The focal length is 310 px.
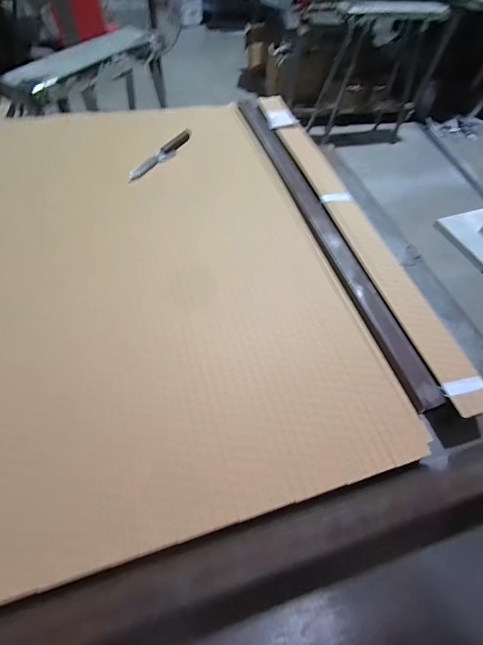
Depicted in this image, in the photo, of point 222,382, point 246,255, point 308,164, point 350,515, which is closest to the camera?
point 350,515

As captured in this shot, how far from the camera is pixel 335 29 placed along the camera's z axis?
6.655 feet

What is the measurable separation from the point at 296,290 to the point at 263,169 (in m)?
0.369

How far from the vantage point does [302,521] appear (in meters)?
0.358

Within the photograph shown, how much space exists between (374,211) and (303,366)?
529 mm

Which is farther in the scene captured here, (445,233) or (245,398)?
(445,233)

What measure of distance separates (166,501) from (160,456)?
0.053 metres

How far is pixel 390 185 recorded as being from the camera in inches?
94.55

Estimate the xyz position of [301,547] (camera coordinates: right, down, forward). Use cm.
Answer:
(6.6, 24.5, 33.6)

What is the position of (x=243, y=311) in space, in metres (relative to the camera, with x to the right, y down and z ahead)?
(0.004, -0.020, 0.534)

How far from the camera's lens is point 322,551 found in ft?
1.093

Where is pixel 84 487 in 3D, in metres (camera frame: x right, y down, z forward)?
(-0.195, 0.204, 0.381)

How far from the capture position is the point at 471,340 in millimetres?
601

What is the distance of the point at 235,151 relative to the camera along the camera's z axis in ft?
2.603

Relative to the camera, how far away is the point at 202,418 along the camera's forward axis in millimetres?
427

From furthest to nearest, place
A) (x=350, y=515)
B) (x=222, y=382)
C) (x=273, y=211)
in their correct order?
(x=273, y=211), (x=222, y=382), (x=350, y=515)

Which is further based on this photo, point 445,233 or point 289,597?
point 445,233

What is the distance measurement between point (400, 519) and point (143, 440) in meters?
0.332

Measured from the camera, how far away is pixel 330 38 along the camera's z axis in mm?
2093

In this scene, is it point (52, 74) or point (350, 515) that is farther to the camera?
point (52, 74)

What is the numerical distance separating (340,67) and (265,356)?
2.596 metres

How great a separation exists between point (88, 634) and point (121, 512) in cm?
10.3

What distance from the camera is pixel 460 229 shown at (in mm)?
1956
